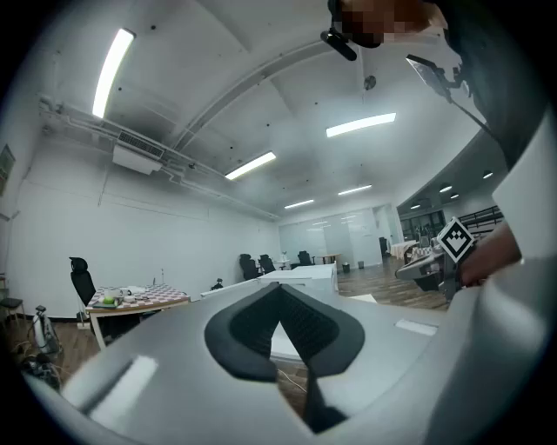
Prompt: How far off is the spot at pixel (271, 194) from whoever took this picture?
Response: 629.4cm

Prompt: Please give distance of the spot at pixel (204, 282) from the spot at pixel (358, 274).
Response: 506.8cm

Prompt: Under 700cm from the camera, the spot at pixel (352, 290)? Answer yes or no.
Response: yes

